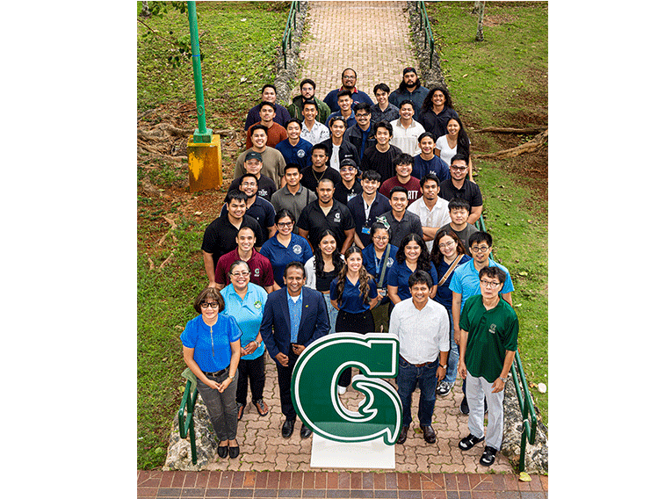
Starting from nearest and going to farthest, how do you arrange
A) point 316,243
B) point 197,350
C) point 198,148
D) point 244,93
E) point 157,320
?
point 197,350 → point 316,243 → point 157,320 → point 198,148 → point 244,93

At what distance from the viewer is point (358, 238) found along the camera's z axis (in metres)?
7.68

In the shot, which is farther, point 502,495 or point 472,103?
point 472,103

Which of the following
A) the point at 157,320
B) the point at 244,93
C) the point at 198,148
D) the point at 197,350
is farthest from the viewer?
the point at 244,93

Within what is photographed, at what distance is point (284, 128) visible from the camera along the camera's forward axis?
9.44 meters

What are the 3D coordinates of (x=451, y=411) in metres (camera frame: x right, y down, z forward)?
(1.32, 1.79, 7.31)

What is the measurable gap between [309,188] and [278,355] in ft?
8.39

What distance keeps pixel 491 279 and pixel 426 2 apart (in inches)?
645

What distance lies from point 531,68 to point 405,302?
13.2 metres

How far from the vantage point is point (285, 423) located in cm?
703

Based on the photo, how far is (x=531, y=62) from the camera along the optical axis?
1770 centimetres

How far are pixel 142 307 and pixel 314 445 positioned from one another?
363 centimetres

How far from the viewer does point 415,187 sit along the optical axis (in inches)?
317

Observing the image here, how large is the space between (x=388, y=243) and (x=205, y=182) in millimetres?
5658

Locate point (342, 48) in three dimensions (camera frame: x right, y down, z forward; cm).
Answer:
(24, -503, 1669)

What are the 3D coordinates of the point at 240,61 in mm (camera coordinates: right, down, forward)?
(-2295, -4668, 16599)

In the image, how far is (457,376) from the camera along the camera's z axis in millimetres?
7873

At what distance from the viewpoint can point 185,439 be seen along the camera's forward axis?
22.3 ft

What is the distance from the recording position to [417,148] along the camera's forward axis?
9249mm

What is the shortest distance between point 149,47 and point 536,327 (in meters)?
12.9

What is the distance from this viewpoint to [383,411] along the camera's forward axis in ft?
20.7

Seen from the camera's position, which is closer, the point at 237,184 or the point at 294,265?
the point at 294,265

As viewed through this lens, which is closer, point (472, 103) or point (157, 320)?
point (157, 320)
